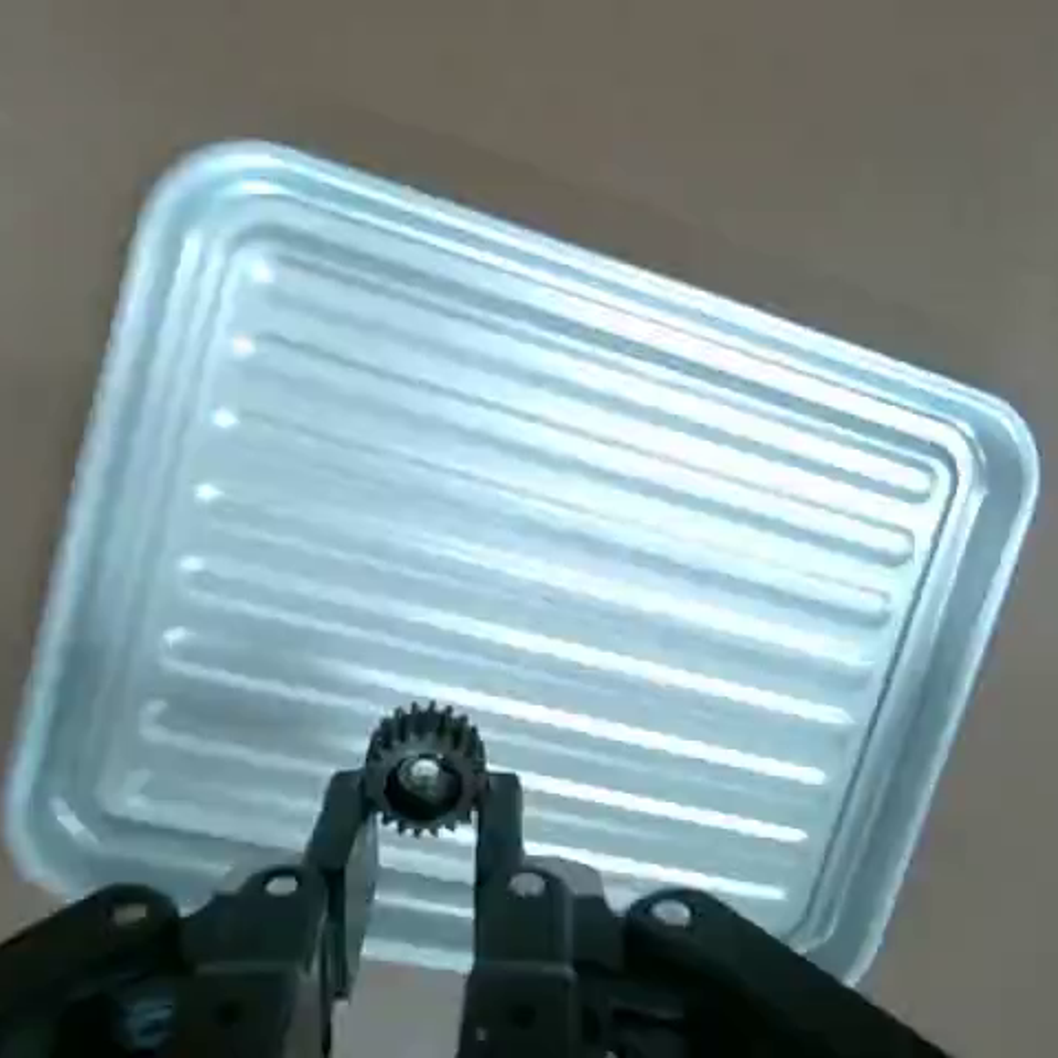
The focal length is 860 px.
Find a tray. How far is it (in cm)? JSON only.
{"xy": [538, 530], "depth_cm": 23.2}
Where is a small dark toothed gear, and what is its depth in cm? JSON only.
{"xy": [422, 776], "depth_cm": 14.6}
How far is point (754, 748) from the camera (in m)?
0.254
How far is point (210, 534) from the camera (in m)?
0.218
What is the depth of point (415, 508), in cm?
22.6
